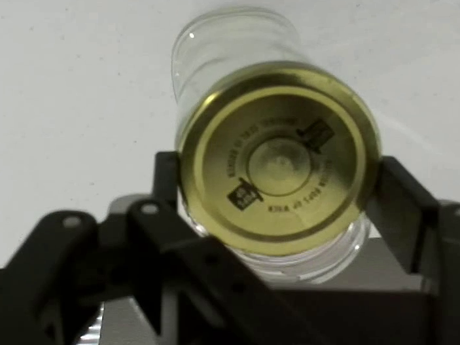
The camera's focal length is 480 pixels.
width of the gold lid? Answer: My estimate is 2.5 in.
